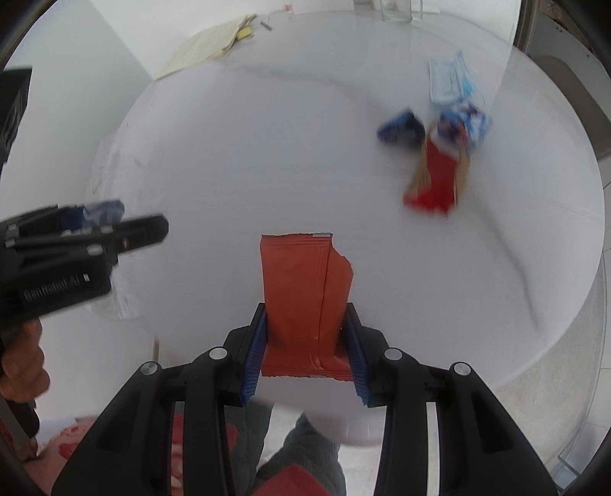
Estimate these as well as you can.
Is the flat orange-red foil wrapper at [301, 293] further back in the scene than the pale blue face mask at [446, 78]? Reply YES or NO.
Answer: NO
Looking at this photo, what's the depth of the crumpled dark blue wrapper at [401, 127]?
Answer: Looks like 21.2 cm.
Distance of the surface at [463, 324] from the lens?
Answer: Depth: 17.1 cm.
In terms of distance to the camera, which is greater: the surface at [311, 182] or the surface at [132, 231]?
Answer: Probably the surface at [311, 182].
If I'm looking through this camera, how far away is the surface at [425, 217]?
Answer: Looks like 20.8 cm.
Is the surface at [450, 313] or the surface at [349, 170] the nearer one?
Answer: The surface at [450, 313], it seems.
